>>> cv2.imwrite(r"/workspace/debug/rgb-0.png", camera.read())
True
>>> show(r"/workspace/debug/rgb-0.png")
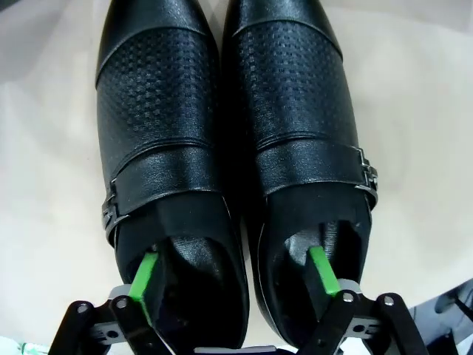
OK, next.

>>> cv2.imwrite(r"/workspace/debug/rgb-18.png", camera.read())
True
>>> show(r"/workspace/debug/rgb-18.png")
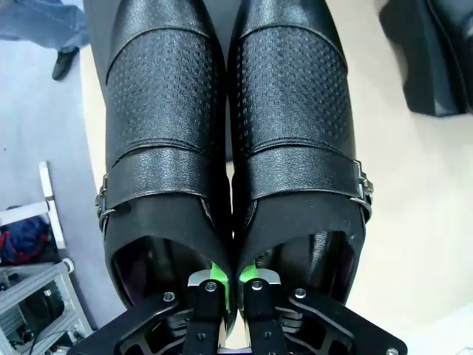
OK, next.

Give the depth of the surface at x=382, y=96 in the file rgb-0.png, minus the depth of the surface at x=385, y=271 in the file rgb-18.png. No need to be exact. -6 in.
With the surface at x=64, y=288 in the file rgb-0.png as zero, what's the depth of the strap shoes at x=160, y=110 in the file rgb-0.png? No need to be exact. About -4 in.
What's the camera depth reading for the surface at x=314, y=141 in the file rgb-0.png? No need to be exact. About 5 in.
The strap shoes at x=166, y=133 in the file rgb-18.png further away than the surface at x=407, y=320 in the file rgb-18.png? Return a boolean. False
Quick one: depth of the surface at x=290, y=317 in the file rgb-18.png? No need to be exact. About 4 in.
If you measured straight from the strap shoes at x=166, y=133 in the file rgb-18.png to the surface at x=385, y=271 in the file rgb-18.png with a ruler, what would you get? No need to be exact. About 15 in.
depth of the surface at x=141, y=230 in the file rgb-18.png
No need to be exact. About 4 in.
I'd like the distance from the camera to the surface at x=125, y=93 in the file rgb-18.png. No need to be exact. About 5 in.
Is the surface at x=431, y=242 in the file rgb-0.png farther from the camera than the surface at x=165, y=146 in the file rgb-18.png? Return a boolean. True
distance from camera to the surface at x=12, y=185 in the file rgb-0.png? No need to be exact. About 7 in.
